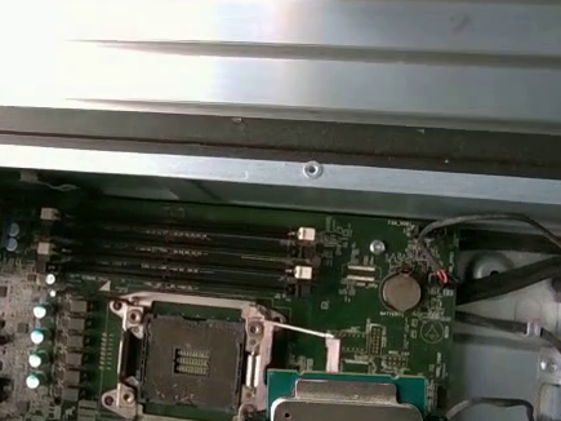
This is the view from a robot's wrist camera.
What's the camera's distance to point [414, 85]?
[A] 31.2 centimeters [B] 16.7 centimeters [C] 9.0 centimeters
[A]
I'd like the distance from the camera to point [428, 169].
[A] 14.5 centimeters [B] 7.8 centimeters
[A]
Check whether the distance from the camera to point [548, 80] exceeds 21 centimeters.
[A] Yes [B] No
[A]
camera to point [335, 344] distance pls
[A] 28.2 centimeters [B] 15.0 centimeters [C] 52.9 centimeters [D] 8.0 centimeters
[A]
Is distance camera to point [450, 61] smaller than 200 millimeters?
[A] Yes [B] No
[B]
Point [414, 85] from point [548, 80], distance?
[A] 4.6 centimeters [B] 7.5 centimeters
[B]
